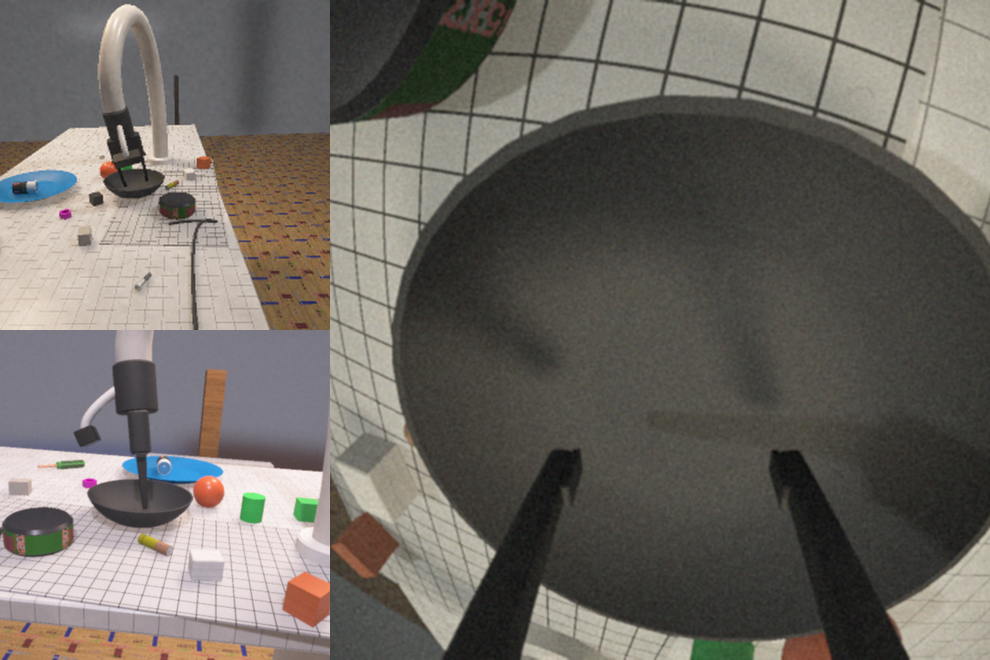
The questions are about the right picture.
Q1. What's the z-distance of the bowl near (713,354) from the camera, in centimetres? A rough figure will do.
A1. 12 cm or so.

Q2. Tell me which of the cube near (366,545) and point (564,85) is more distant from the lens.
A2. The farther one is the cube near (366,545).

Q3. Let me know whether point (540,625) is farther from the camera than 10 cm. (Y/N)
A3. Y.

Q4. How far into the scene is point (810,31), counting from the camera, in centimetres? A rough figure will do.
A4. Estimated at 8 cm.

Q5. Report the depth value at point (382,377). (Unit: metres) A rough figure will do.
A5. Approximately 0.17 m.

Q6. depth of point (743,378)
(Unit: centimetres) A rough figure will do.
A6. Its depth is about 12 cm.

